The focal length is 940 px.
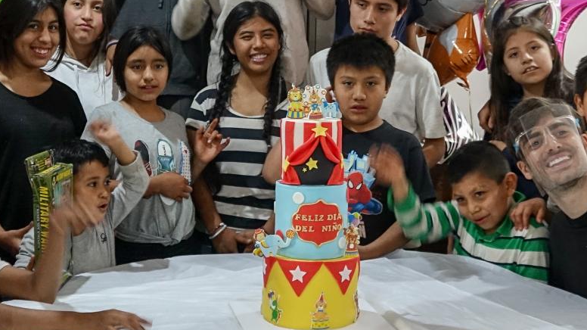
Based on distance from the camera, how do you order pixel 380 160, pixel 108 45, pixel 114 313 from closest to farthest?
1. pixel 114 313
2. pixel 380 160
3. pixel 108 45

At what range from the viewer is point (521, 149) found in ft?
6.82

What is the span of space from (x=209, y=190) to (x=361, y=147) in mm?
480

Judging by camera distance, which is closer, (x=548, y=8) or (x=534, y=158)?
(x=534, y=158)

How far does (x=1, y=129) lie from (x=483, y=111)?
151 centimetres

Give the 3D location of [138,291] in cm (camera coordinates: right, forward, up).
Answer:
(-34, 204, -27)

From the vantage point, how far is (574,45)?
15.4ft

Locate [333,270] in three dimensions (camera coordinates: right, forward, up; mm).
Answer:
(73, 1775, -196)

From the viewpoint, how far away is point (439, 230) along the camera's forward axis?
2310 mm

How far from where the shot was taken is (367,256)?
2408mm

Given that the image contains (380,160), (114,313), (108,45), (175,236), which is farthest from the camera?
(108,45)

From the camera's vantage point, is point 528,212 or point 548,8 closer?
point 528,212

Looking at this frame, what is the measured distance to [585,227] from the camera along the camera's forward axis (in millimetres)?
2103

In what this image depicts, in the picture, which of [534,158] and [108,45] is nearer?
[534,158]

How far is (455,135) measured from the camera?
3.05 meters

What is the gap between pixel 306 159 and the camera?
178 cm

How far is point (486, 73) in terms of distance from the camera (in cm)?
453

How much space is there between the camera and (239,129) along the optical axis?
8.75ft

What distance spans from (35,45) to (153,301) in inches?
35.5

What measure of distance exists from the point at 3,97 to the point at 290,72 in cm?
94

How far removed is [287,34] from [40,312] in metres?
1.50

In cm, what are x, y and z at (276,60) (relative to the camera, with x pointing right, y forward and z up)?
(-5, 275, 31)

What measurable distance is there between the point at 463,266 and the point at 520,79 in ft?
2.35
